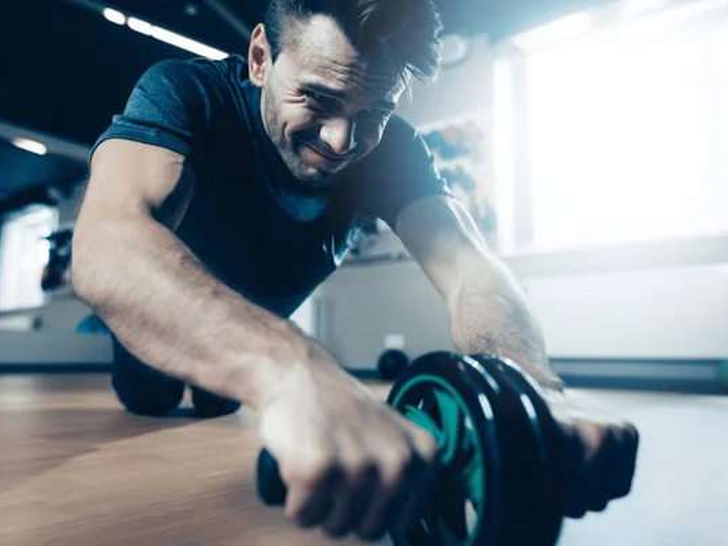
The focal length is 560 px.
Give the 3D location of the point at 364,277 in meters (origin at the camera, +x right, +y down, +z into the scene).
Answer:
(0.00, 0.03, 3.40)

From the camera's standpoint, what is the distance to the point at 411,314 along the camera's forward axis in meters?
3.16

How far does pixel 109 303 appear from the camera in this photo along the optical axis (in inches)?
22.3

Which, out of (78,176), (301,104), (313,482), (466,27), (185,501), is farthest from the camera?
(78,176)

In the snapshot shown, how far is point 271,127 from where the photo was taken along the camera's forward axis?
1.01 meters

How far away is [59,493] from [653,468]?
0.85 meters

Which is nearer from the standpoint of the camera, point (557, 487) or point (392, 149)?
point (557, 487)

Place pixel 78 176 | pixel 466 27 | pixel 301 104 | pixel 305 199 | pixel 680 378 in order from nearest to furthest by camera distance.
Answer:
1. pixel 301 104
2. pixel 305 199
3. pixel 680 378
4. pixel 466 27
5. pixel 78 176

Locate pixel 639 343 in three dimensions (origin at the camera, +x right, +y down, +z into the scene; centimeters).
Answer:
(120, 31, 245)

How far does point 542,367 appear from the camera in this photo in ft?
2.43

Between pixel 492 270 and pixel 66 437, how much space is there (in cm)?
89

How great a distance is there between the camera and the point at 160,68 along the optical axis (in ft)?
3.01

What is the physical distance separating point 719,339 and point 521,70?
169 centimetres

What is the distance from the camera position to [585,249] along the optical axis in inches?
102

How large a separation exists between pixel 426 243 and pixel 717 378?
1.83 metres

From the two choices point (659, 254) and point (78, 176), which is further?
point (78, 176)

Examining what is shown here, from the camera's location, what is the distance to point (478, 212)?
119 inches

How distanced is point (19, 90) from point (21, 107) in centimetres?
20

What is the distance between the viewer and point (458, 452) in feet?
1.46

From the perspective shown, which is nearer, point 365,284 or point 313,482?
point 313,482

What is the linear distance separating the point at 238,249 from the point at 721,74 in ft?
7.82

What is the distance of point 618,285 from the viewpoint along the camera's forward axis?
2.51m

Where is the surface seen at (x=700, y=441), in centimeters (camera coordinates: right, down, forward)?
(68, 34, 114)
